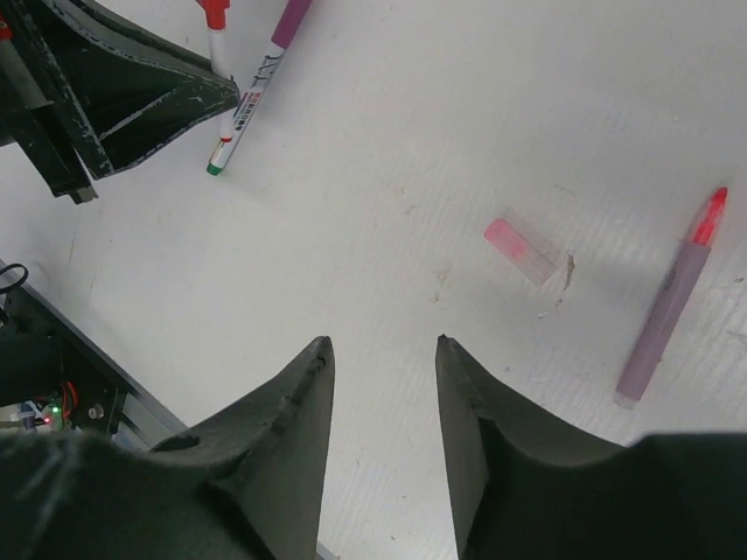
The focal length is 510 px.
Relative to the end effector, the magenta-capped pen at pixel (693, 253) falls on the right.
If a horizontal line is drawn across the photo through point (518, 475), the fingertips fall above it.
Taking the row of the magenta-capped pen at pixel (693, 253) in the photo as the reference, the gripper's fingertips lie below it.
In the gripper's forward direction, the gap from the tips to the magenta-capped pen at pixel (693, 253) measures 7 cm.
